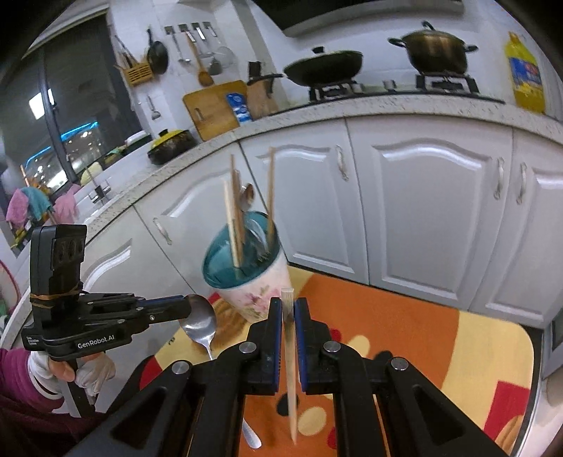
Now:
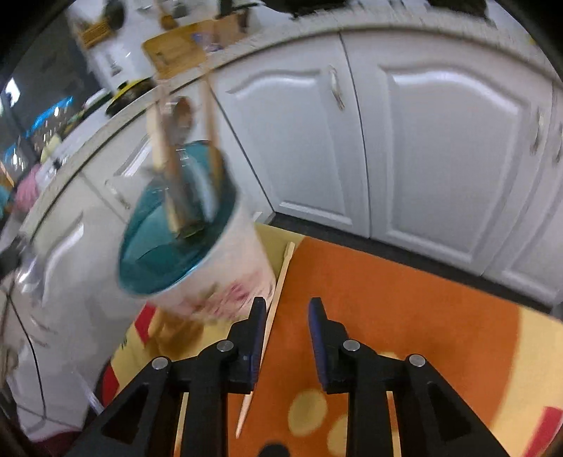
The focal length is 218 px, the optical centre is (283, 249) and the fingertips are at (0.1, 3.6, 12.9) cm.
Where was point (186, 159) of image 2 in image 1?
[248, 220]
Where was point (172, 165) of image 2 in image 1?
[238, 222]
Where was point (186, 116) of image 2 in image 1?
[251, 196]
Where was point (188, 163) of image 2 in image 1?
[250, 223]
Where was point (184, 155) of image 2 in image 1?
[247, 218]
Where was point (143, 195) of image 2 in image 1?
[218, 237]
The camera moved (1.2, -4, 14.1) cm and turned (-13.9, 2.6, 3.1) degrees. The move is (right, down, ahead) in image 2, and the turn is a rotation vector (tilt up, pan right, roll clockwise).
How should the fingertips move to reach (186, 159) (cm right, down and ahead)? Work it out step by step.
In image 1: (248, 220)
Lens distortion: too large to triangulate
Depth by eye: about 15.8 cm
Right of the camera: about -8.1 cm
Down from the camera: about -7.6 cm
From the fingertips = (right, down, depth) - fingertips = (-8.1, -7.6, 15.8) - (0.1, 3.6, 12.9) = (-8.2, -11.2, 2.9) cm
Would the fingertips close on that exact spot? no
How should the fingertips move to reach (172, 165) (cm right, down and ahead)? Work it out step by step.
In image 1: (238, 222)
Lens distortion: too large to triangulate
Depth by eye: about 16.0 cm
Right of the camera: about -9.6 cm
Down from the camera: about -7.2 cm
From the fingertips = (right, down, depth) - fingertips = (-9.6, -7.2, 16.0) - (0.1, 3.6, 12.9) = (-9.7, -10.8, 3.1) cm
Would the fingertips close on that exact spot? no
